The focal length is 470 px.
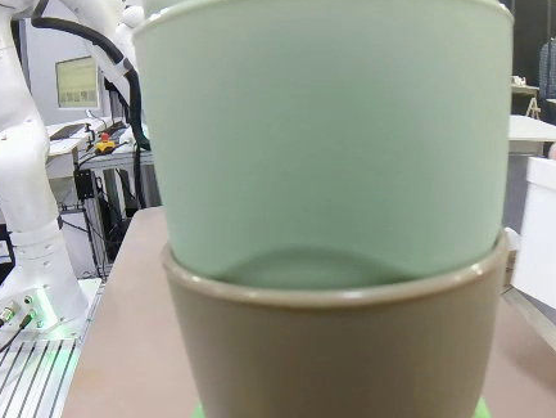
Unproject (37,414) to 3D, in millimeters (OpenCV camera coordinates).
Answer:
(-392, 315, 619)

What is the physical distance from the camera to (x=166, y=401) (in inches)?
18.27

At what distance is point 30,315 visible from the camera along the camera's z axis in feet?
2.646

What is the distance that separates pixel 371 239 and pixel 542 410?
0.472 meters

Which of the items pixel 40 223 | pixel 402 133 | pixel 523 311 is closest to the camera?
pixel 402 133

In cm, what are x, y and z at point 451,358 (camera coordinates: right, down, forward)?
(3.2, 2.7, 7.7)

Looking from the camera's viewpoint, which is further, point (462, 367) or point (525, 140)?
point (525, 140)

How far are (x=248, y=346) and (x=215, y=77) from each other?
0.145 ft

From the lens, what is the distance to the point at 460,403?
84 mm

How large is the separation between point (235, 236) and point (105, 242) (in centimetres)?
271.4

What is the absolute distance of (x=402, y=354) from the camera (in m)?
0.073

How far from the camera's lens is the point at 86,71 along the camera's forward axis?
2.985 m

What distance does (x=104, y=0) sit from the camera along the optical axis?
2.517 feet

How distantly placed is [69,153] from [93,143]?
279 mm

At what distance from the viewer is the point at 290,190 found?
0.069 m

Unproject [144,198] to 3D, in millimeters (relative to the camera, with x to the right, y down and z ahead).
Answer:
(-737, -66, 2482)

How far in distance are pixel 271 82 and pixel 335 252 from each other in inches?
1.07

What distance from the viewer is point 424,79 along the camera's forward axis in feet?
0.209

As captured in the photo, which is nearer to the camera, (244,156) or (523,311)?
(244,156)

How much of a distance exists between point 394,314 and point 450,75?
3.8 cm

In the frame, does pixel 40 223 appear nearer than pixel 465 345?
No

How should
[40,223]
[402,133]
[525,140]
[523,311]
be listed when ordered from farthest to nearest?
[523,311] → [525,140] → [40,223] → [402,133]

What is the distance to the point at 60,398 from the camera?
65.9 centimetres
